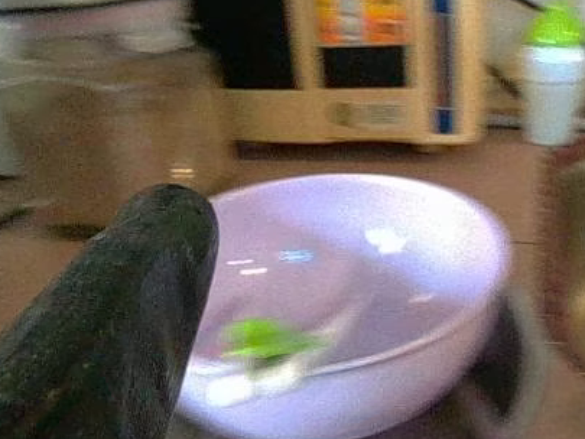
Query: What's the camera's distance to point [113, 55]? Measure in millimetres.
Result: I'd say 348mm.
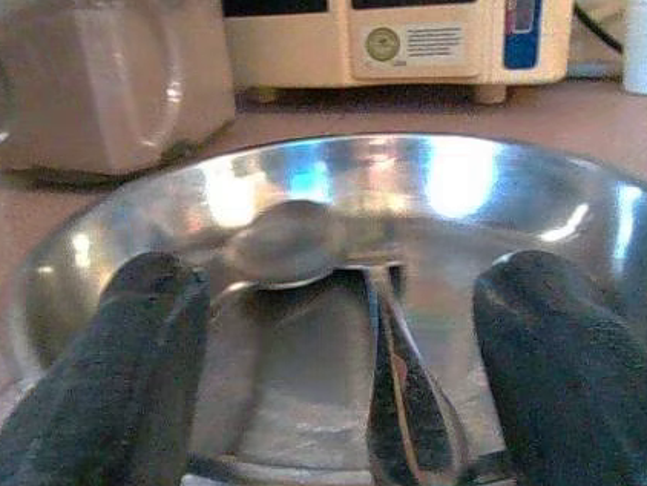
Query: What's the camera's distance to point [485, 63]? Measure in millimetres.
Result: I'd say 347mm.
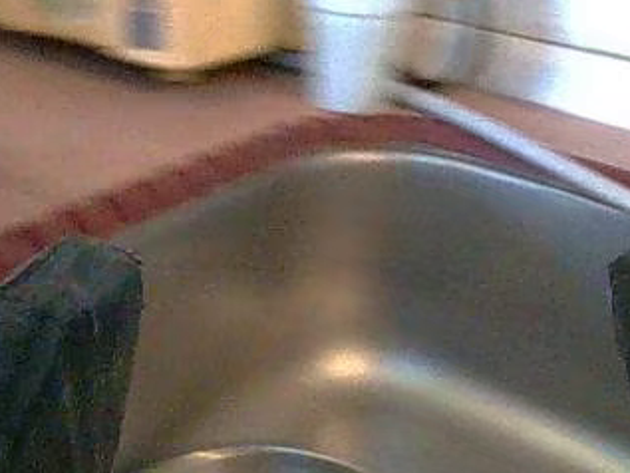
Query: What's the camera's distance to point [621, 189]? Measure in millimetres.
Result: I'd say 362mm.
